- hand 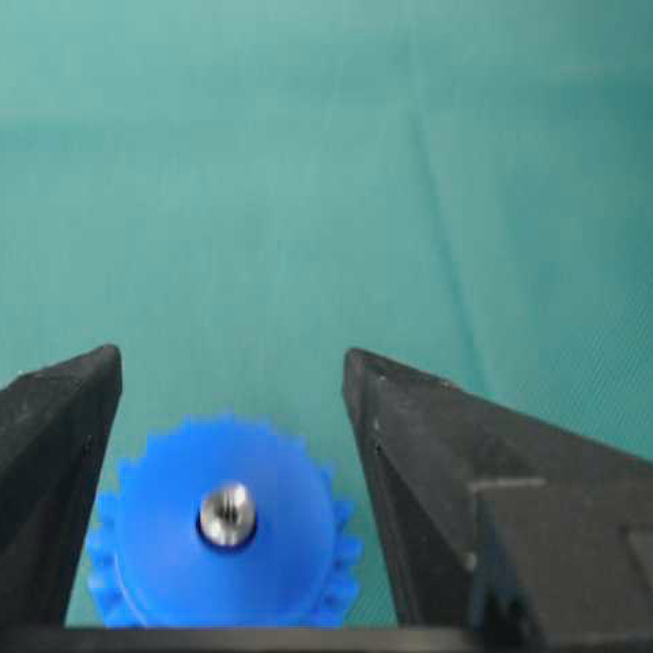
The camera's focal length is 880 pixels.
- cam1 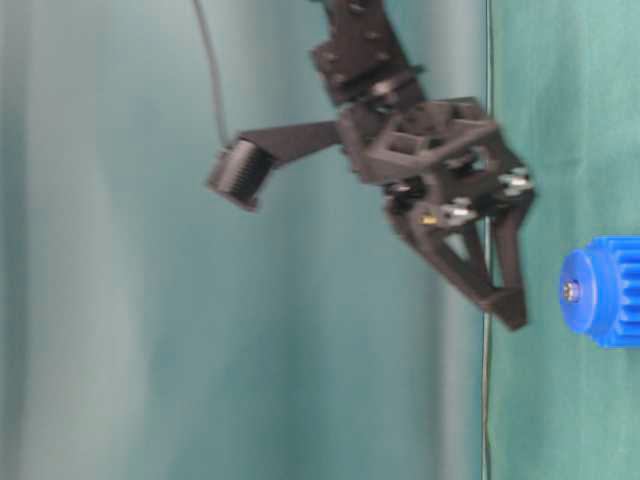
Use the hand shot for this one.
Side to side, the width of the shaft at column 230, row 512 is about 1.2 cm.
